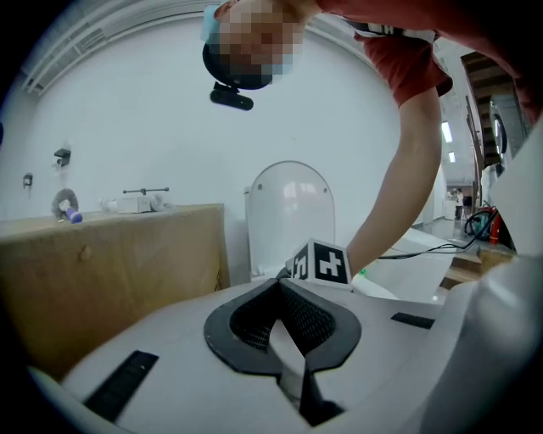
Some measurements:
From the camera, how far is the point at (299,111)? 674 mm
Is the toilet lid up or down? The toilet lid is up.
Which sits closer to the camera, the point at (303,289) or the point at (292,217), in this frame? the point at (303,289)
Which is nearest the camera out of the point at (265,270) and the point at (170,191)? the point at (265,270)
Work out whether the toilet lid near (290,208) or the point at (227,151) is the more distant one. the point at (227,151)
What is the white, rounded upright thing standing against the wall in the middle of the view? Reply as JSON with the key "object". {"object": "toilet lid"}
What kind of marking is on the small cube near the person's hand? The cube has bold black-and-white square marker patterns on its faces.
